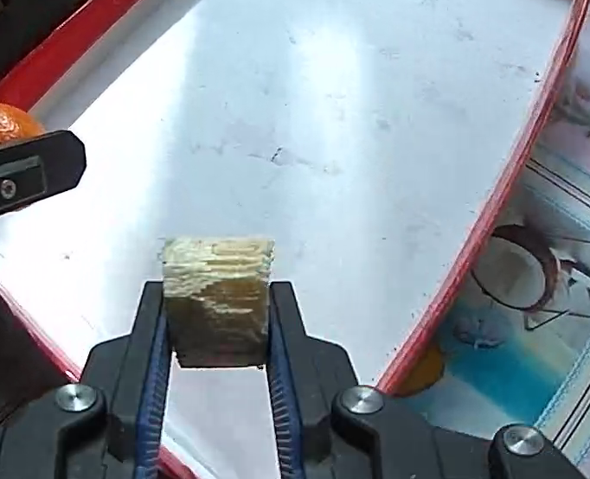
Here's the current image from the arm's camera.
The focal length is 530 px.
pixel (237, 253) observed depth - 112 mm
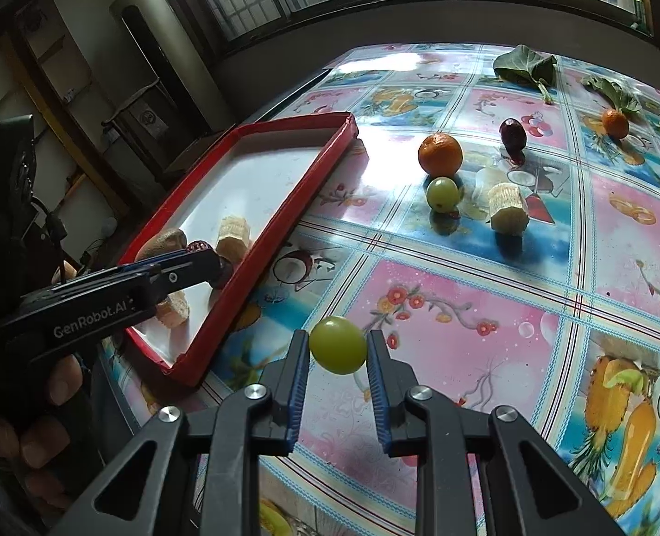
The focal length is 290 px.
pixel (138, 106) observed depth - 1165 mm
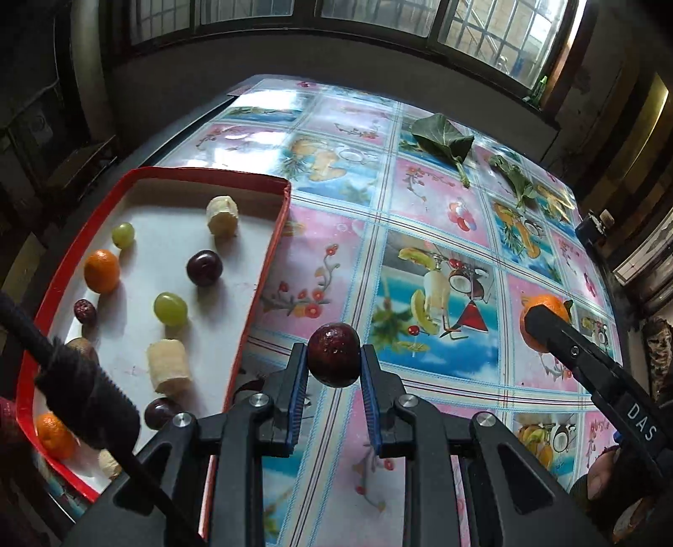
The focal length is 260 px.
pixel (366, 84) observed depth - 914 mm
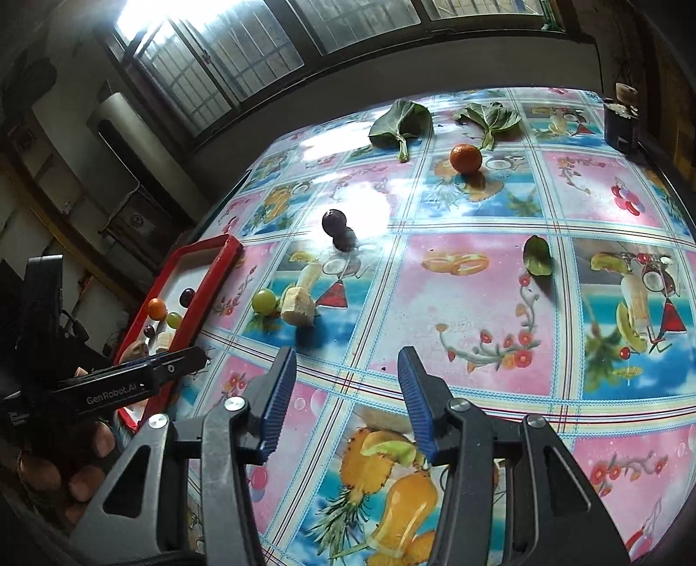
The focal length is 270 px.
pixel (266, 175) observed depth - 531 mm
